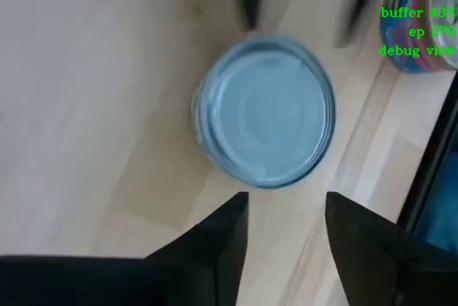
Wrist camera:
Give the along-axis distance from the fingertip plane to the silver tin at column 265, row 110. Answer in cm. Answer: 4.5 cm
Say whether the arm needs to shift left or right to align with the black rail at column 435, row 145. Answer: Right
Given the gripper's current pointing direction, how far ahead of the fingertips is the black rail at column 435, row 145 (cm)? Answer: 14.7 cm
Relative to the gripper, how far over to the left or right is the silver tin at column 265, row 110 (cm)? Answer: Left: 0.5 cm
